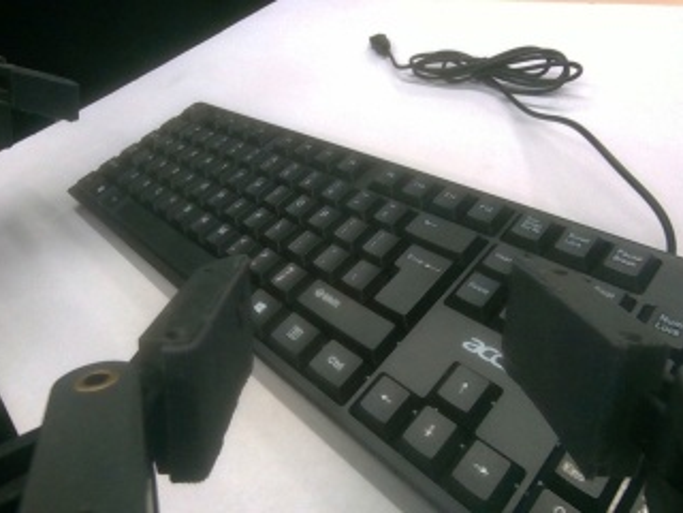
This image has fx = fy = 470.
- Identify whichever of the arrow keys at column 438, row 420 and the point at column 69, row 82 lies farther from the camera.
- the point at column 69, row 82
- Identify whichever of the point at column 602, row 304 and the point at column 252, row 176 lies farther from the camera.
- the point at column 252, row 176
- Identify whichever of the point at column 474, row 157 and the point at column 404, row 385 lies farther from the camera.
- the point at column 474, row 157
- How far does the camera sit from the point at column 602, row 103, in cm?
- 28.8 cm
- The point at column 602, row 103 and the arrow keys at column 438, row 420: distance, in cm?
- 23.9 cm
